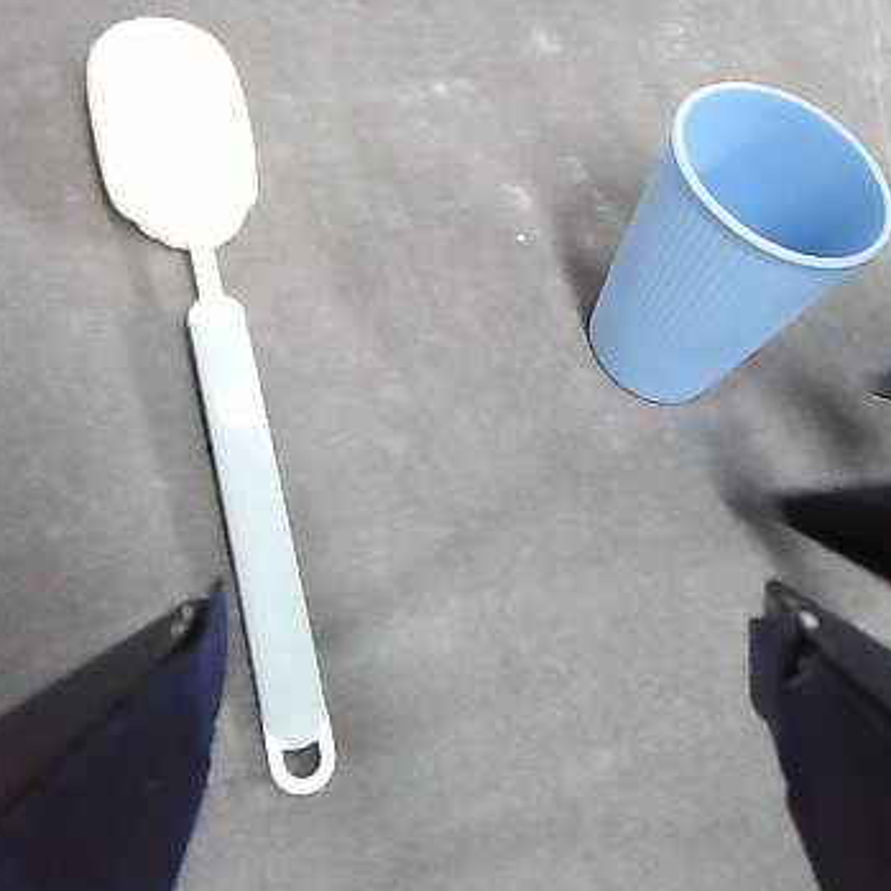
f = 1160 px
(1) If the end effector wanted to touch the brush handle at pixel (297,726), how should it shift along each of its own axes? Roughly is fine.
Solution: Left: 59 mm, down: 142 mm and forward: 181 mm.
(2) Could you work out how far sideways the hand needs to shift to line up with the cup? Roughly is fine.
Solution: Right: 102 mm.
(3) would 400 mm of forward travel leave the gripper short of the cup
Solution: No.
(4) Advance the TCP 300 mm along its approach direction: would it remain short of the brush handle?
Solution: No.
